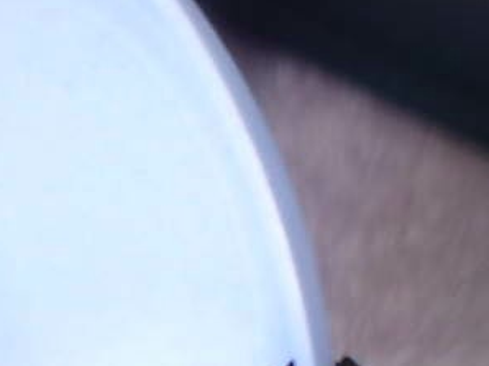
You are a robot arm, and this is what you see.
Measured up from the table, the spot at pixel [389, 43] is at 0.0 centimeters.
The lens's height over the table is 28.7 centimeters.
